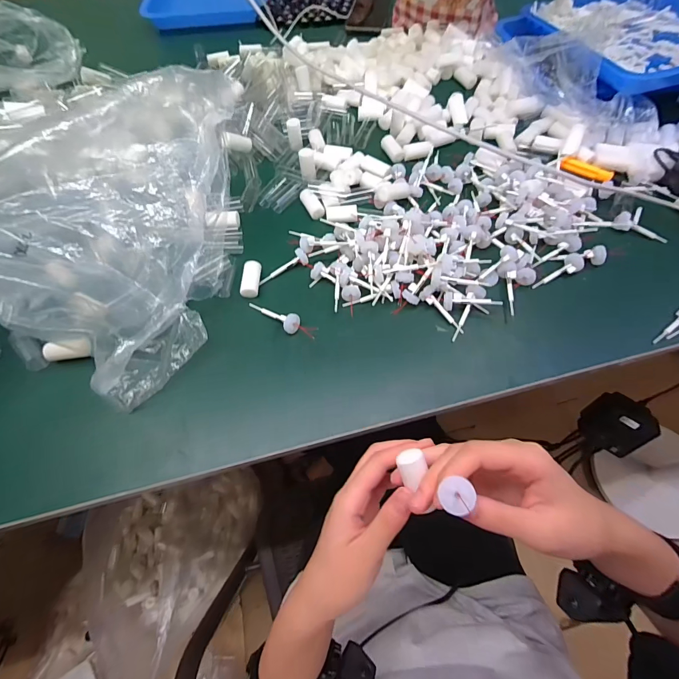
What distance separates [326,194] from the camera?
47.8 cm

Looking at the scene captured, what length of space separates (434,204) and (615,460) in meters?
0.93

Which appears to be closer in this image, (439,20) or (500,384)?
(500,384)

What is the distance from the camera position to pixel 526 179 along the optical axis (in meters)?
0.45

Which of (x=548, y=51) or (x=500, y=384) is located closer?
(x=500, y=384)

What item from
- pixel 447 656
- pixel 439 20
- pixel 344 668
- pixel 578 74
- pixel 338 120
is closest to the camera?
pixel 344 668

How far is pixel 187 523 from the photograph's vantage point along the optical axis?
28.00 inches

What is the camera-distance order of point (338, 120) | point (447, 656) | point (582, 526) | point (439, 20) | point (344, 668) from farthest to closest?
point (439, 20)
point (338, 120)
point (447, 656)
point (344, 668)
point (582, 526)

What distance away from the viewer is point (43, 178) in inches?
14.92

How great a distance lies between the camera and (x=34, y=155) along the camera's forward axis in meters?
0.38

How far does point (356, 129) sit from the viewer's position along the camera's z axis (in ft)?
1.80

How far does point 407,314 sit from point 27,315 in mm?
385

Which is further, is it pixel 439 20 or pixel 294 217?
pixel 439 20

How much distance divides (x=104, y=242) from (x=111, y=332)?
8.9 cm

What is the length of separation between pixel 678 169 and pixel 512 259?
0.27 meters

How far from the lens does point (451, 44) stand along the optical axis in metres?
0.60

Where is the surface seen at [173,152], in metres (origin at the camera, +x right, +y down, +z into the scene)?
(-0.172, -0.194, 0.366)

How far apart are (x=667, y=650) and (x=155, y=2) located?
4.075 feet

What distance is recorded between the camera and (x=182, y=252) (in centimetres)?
35.3

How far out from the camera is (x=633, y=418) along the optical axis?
21.16 inches

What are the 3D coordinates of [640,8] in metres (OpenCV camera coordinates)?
(0.524, -0.576, 0.613)

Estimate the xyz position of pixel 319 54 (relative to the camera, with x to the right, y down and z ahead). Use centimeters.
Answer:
(-3.3, -46.3, 57.2)

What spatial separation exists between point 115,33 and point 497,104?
76.4cm
